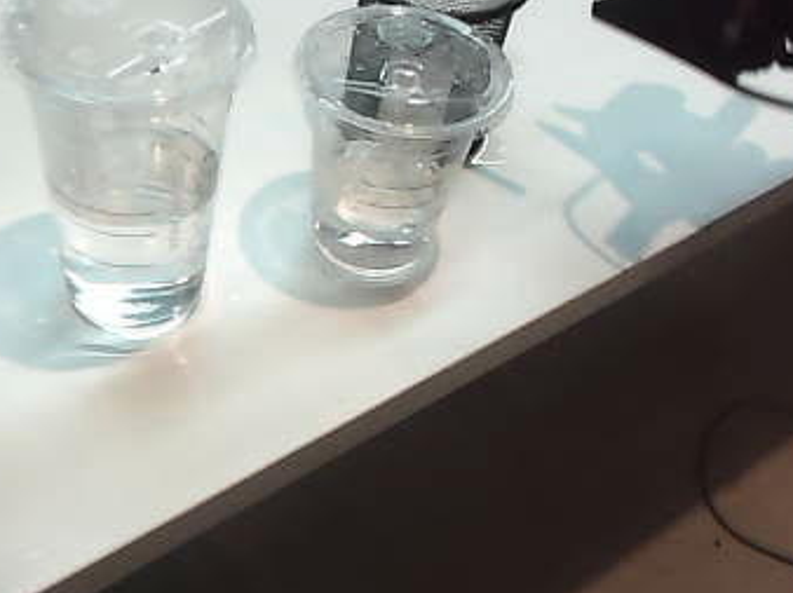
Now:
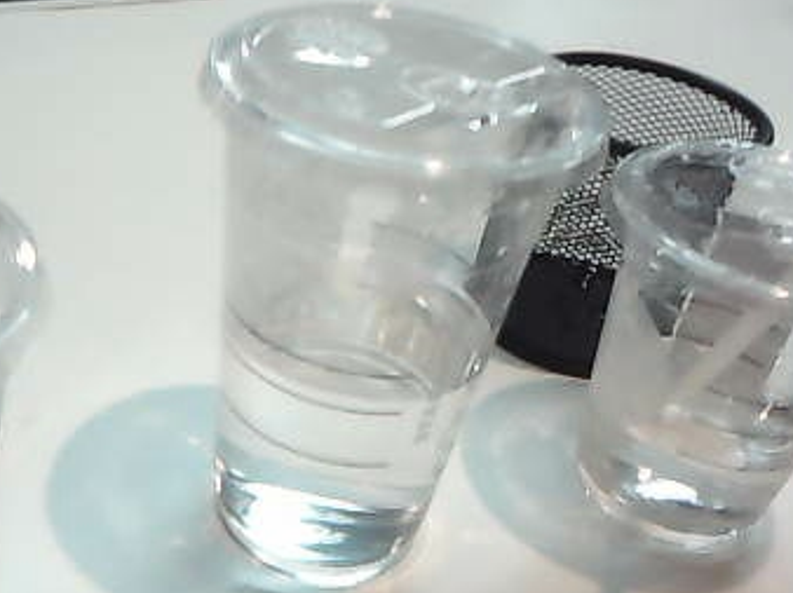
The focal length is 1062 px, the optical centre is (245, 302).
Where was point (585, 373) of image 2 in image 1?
hidden
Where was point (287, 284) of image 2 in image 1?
[70, 164]
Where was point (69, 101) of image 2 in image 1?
out of view
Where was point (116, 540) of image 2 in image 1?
[3, 321]
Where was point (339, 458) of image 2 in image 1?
[125, 262]
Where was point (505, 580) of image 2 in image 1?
[256, 323]
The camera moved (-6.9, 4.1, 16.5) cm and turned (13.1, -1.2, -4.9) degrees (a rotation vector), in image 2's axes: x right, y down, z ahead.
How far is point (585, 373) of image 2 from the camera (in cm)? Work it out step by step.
In image 1: hidden, so can't triangulate
Estimated depth ≈ 40.9 cm
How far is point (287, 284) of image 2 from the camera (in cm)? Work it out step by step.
In image 1: (70, 164)
Lens distortion: small
With the camera's turn undone = (70, 164) rotated by (-13.1, 1.2, 4.9) degrees = (96, 394)
Parallax in x = 96 - 287 = -191 px
Pixels from centre = 96 - 245 = -149 px
Depth = (focal length * move right - pixels from centre * move ahead) / parallax = (1062 * (-6.9) - (-149) * 16.5) / (-191) = (-7327.8 - (-2458.5)) / (-191) = -4869.3 / (-191) = 25.5 cm
